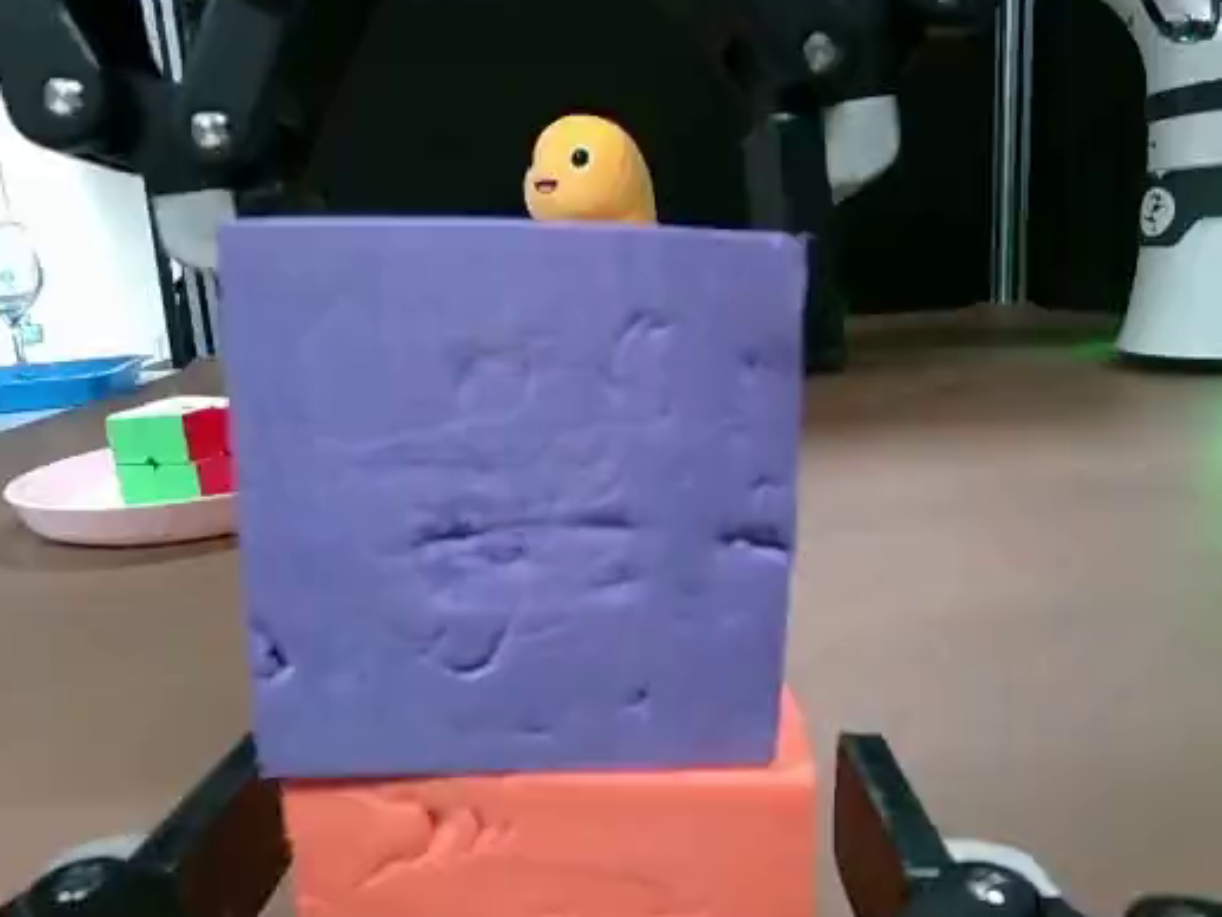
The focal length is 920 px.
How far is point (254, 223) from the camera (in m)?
0.092
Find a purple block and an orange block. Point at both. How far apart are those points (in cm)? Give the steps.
Purple block: at (514, 431), depth: about 10.1 cm
Orange block: at (551, 887), depth: about 11.0 cm
Gap in the image plane: about 5.5 cm
Depth gap = 11.0 - 10.1 = 0.9 cm
Total distance = sqrt(gap in the image plane^2 + depth gap^2) = sqrt(5.5^2 + 0.9^2) = 5.6 cm
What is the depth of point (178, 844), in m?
0.108
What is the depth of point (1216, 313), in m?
0.661
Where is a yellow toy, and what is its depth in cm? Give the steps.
Position in the image: (587, 176)
Edge pixels: (531, 166), (649, 171)
Apparent size = sqrt((649 - 531)^2 + (171 - 166)^2) = 118 px
Real size: about 10.7 cm
Distance from the camera = focal length * real size / apparent size = 920 * 10.7 / 118 = 83.4 cm
